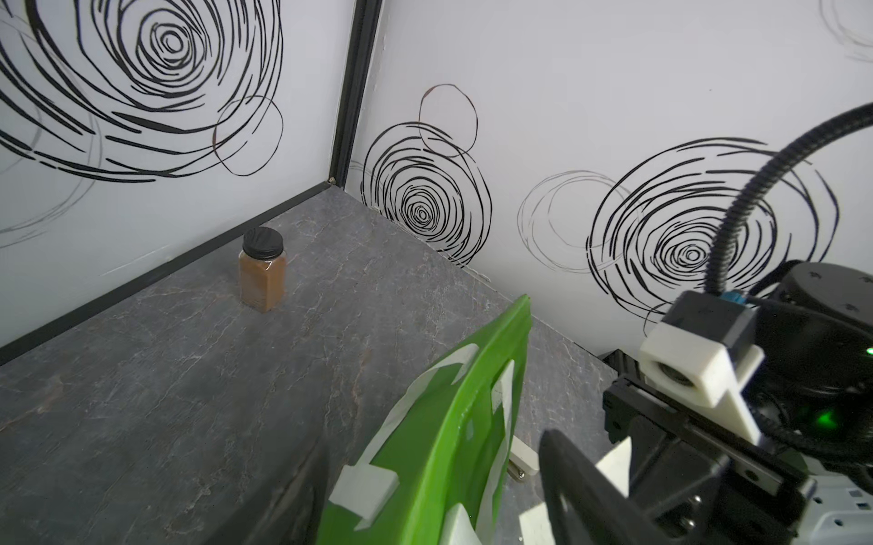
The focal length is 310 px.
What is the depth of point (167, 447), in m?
0.30
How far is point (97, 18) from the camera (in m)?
0.26
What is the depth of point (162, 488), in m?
0.28
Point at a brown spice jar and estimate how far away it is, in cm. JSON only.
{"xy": [262, 256], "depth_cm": 36.0}
